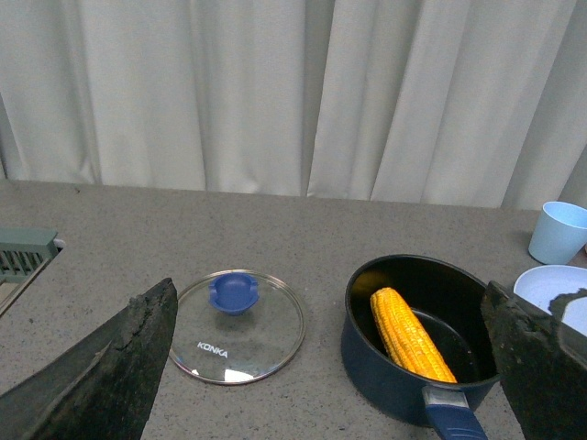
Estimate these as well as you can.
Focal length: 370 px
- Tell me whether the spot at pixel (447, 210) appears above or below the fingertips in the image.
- Above
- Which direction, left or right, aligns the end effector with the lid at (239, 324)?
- Left
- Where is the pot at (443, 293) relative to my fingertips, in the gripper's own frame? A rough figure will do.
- 17 cm right, 22 cm down, 26 cm forward
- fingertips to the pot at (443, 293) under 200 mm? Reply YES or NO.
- NO
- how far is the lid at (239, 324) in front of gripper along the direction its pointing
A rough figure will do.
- About 24 cm
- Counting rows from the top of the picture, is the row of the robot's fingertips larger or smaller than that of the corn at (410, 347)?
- Smaller
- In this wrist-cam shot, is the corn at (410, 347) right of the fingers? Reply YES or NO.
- YES
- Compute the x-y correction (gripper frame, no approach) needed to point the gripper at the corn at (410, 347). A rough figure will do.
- 11 cm right, 22 cm down
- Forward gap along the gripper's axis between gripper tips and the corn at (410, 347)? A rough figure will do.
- About 17 cm
